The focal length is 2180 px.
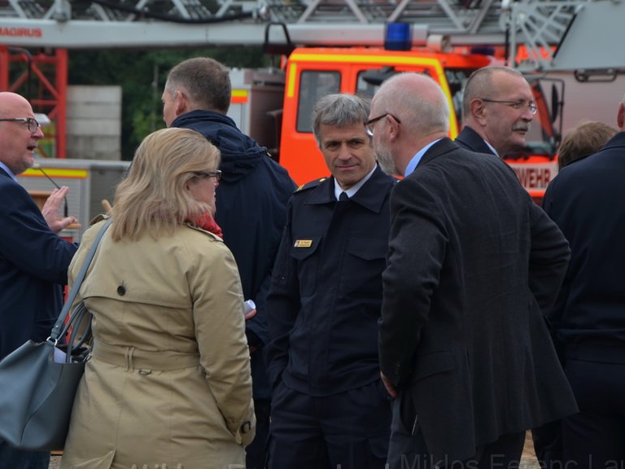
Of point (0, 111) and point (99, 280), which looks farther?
point (0, 111)

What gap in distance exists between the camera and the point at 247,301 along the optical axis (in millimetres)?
8202

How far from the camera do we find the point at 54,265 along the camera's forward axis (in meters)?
8.65

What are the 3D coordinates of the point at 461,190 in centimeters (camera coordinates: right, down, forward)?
(46, -13, 671)

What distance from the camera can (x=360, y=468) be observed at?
26.0 ft

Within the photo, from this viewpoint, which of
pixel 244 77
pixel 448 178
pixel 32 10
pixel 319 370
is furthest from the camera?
pixel 32 10

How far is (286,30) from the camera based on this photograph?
29110mm

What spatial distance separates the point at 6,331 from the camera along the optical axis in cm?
878

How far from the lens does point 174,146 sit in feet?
23.0

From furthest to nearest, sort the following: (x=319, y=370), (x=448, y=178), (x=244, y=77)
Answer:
(x=244, y=77), (x=319, y=370), (x=448, y=178)

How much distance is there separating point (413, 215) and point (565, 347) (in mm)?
2367

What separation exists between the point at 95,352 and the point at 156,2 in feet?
88.3

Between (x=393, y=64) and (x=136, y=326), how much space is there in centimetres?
1699

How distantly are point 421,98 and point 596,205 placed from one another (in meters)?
1.67

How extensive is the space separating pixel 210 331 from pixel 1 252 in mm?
2231

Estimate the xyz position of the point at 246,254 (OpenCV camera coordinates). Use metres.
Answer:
(-0.27, 0.08, 9.03)

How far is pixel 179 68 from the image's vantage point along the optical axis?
364 inches

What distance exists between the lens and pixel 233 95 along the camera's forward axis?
24.4m

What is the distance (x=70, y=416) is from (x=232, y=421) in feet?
1.83

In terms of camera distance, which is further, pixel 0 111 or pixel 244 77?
pixel 244 77

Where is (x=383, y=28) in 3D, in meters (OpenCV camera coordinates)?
(0.92, -2.67, 28.14)

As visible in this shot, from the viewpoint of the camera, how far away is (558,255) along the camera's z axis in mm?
7371

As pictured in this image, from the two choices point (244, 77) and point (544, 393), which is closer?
point (544, 393)
